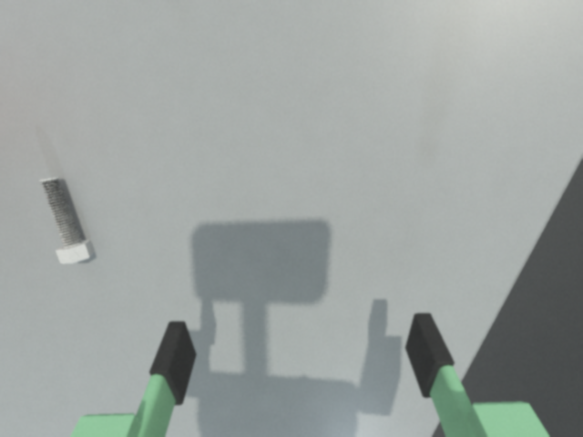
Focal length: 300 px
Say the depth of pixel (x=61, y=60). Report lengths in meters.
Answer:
0.158 m
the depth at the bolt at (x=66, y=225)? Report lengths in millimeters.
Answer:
178 mm
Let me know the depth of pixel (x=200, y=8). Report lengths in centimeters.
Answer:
13.4 cm
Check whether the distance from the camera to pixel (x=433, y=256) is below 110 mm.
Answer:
no
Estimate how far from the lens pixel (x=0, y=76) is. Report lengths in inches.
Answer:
6.7 in
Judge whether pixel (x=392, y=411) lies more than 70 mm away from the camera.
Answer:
yes
